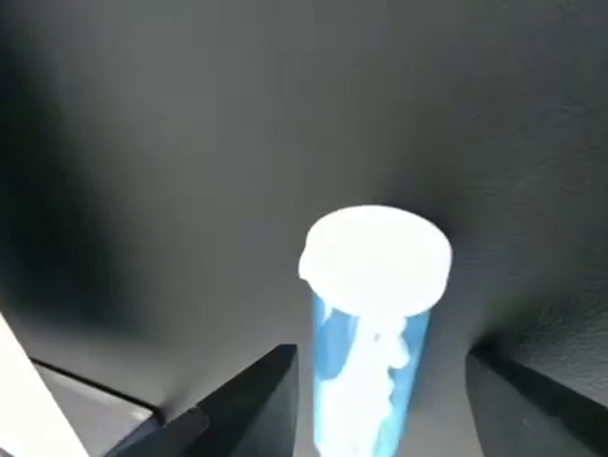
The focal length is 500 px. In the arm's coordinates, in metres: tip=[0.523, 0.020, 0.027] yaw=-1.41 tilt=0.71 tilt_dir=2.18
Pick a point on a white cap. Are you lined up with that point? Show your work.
White cap: at (378, 257)
Where the gripper would land, going straight down: (387, 366)
Error right in the picture: about -0.001 m
Error up in the picture: about 0.030 m
Picture right, in the arm's axes = (cos(yaw), sin(yaw)) = (cos(-1.41), sin(-1.41)) = (0.160, -0.987)
Picture up, in the arm's axes = (-sin(yaw), cos(yaw)) = (0.987, 0.160)
Move = error right * picture right + error up * picture up = -0.001 * (0.160, -0.987) + 0.030 * (0.987, 0.160) = (0.029, 0.006) m
Goal = tip + move = (0.523, 0.020) + (0.029, 0.006) = (0.552, 0.026) m
Length of the move = sqrt(0.029^2 + 0.006^2) = 0.030 m
Lined up (within 0.02 m)? 0.030 >= 0.02, so no
